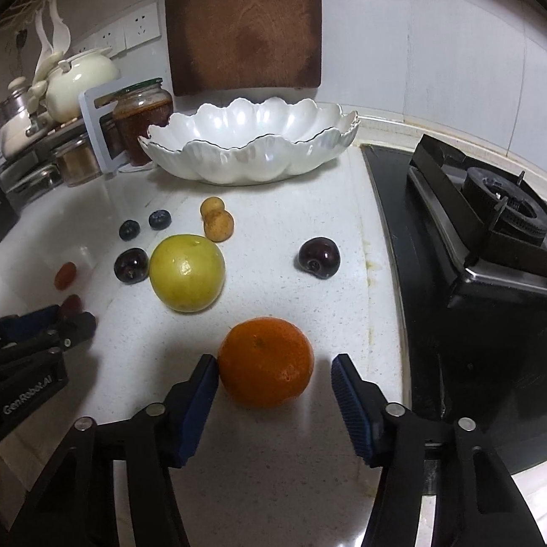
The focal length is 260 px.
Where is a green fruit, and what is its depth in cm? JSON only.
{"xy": [187, 273], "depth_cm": 13.7}
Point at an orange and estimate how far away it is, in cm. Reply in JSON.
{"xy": [266, 362], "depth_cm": 10.5}
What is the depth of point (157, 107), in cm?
29.2
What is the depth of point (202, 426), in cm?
8.4
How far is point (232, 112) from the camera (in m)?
0.370
